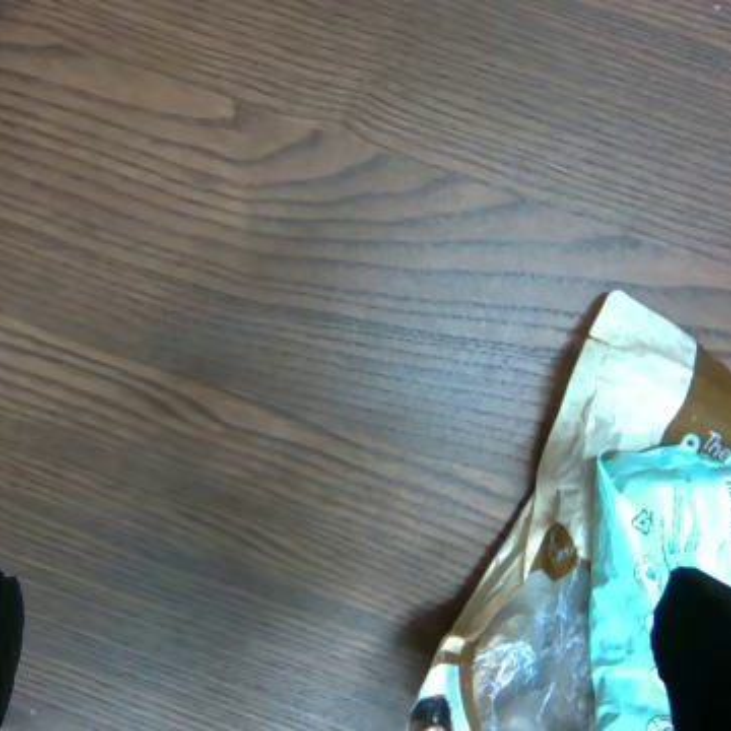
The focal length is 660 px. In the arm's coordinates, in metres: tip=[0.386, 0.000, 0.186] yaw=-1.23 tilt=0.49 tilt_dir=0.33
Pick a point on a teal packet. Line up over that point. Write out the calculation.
Teal packet: pixel (685, 506)
Where the gripper would land: (322, 458)
Offset right in the image: about 0.133 m
Offset up in the image: about -0.012 m
Image right, in the arm's axes = (cos(yaw), sin(yaw)) = (cos(-1.23), sin(-1.23)) = (0.334, -0.942)
Image up, in the arm's axes = (-sin(yaw), cos(yaw)) = (0.942, 0.334)
Move = offset right * image right + offset up * image up = 0.133 * (0.334, -0.942) + (-0.012) * (0.942, 0.334) = (0.033, -0.129) m
Goal = tip + move = (0.386, 0.000) + (0.033, -0.129) = (0.419, -0.129) m
Length of the move = sqrt(0.033^2 + (-0.129)^2) = 0.133 m
Lined up before the move (within 0.02 m)? 0.133 >= 0.02, so no
